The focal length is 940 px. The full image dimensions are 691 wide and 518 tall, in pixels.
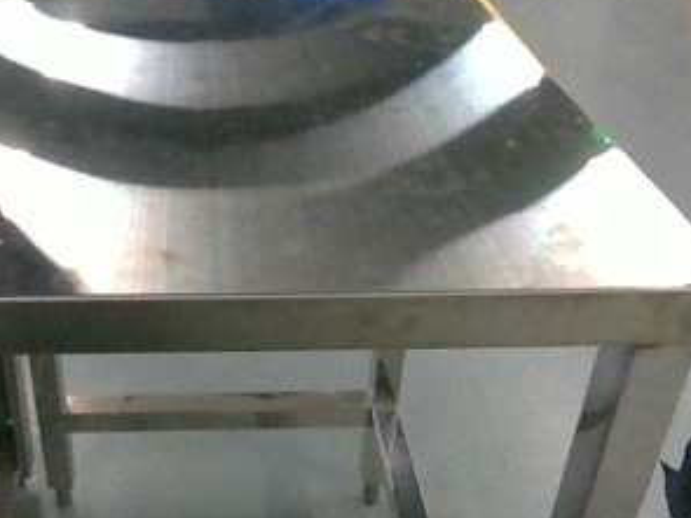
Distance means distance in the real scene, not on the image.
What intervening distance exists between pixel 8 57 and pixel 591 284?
537mm

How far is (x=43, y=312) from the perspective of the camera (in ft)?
1.610

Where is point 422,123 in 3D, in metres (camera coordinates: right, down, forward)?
(0.056, -0.103, 0.726)

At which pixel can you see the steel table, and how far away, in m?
[230, 169], 0.639 m

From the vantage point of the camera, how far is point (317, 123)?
0.717 meters

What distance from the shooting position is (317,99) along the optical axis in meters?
0.760

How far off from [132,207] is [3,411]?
0.825m

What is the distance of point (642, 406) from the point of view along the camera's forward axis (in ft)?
1.930

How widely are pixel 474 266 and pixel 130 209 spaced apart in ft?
0.696

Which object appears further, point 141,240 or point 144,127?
point 144,127

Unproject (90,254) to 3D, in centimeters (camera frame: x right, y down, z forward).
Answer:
(-14.8, -0.3, 53.3)

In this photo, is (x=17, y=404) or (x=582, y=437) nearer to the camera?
(x=582, y=437)

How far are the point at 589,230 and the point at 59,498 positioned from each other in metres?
1.049

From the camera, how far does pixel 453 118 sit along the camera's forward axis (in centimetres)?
73.8

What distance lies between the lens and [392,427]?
1.309 metres

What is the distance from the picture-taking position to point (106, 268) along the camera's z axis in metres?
0.522

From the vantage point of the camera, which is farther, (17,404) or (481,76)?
(17,404)

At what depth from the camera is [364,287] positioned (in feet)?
1.721
